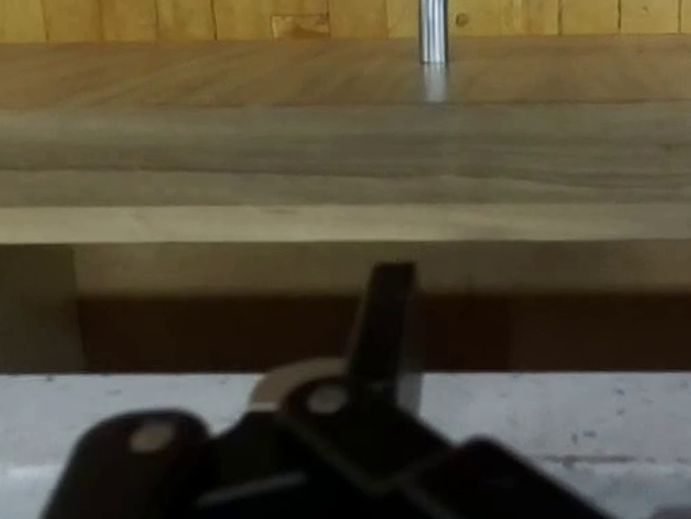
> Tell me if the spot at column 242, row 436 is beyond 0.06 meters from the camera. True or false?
True.
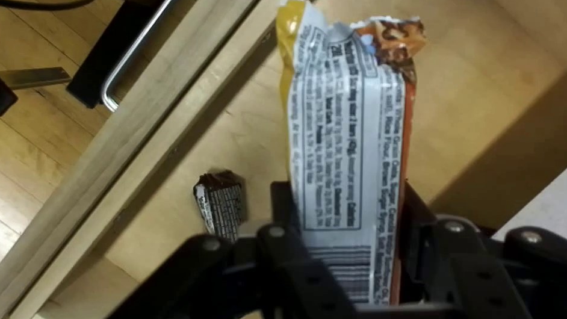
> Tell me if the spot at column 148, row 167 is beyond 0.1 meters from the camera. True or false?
True.
